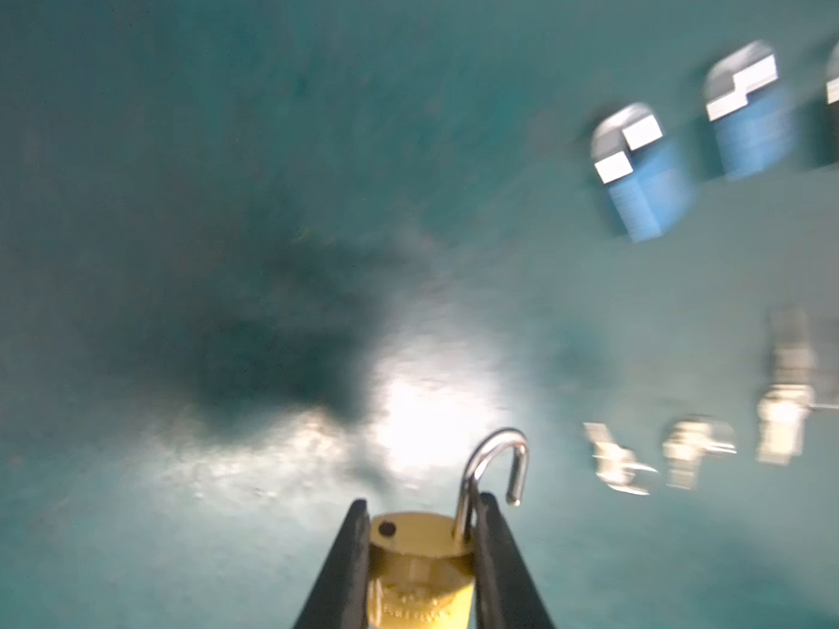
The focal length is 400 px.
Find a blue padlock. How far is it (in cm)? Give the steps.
Position in the image: (634, 155)
Edge pixels: (613, 114), (670, 229)
Size in pixels = sqrt((670 - 613)^2 + (229 - 114)^2) = 128 px
Real size ≈ 4.6 cm
Distance from the camera = focal length * real size / size in pixels = 400 * 4.6 / 128 = 14.4 cm
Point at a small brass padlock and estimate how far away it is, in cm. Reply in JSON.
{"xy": [419, 590], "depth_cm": 7.9}
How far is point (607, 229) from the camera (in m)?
0.156
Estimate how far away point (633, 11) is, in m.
0.143
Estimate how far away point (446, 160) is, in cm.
13.1
